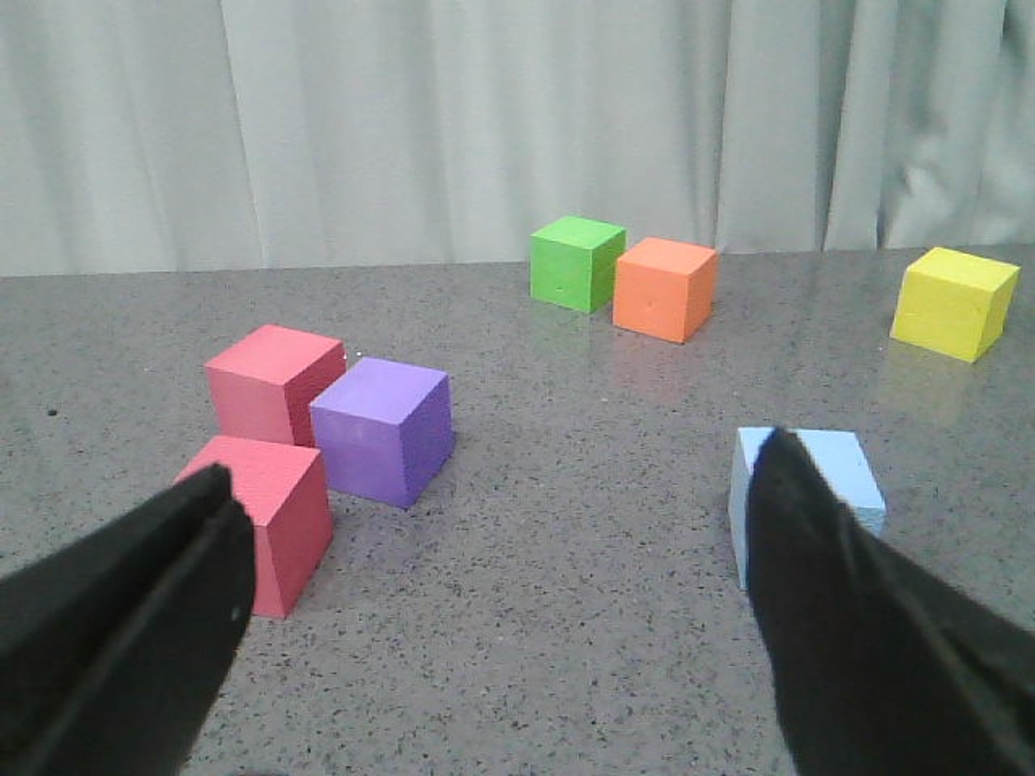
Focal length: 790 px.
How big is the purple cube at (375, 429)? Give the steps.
Real size ≈ 9.1 cm
Edge pixels: (311, 418), (453, 444)
Apparent size = sqrt((453 - 311)^2 + (444 - 418)^2) = 144 px
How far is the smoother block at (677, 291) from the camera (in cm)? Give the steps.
Real size ≈ 8.2 cm
Edge pixels: (617, 279), (712, 298)
Apparent size = sqrt((712 - 617)^2 + (298 - 279)^2) = 97 px
Depth = focal length * real size / apparent size = 790 * 8.2 / 97 = 66.8 cm
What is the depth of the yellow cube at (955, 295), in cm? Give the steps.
Real size ≈ 7.9 cm
Edge pixels: (942, 353), (966, 254)
Apparent size = sqrt((966 - 942)^2 + (353 - 254)^2) = 102 px
Depth = focal length * real size / apparent size = 790 * 7.9 / 102 = 61.2 cm
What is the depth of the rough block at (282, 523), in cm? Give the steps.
Real size ≈ 8.2 cm
Edge pixels: (233, 438), (311, 574)
Apparent size = sqrt((311 - 233)^2 + (574 - 438)^2) = 157 px
Depth = focal length * real size / apparent size = 790 * 8.2 / 157 = 41.3 cm
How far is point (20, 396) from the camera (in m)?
0.583
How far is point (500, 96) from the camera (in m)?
0.722
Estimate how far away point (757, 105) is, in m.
0.711
